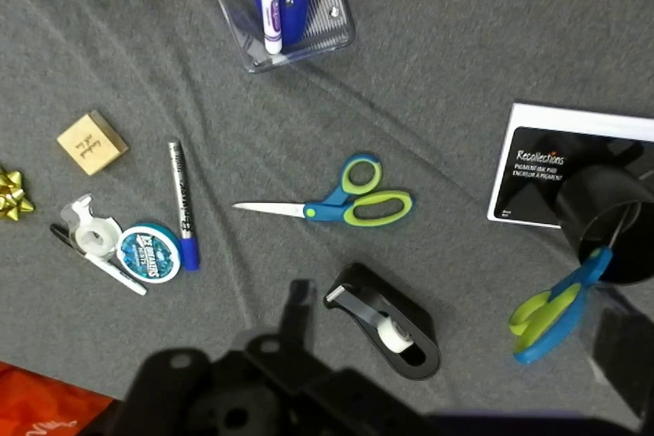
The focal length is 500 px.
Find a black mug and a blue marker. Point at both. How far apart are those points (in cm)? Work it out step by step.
Black mug: at (606, 210), depth ~ 40.8 cm
Blue marker: at (184, 203), depth ~ 57.1 cm
Gap across the image ~ 40.3 cm
Depth gap = 57.1 - 40.8 = 16.3 cm
Total distance = sqrt(gap across the image**2 + depth gap**2) = sqrt(40.3**2 + 16.3**2) = 43.5 cm
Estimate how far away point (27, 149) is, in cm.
57.2
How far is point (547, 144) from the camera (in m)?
0.493
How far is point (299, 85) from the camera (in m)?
0.502
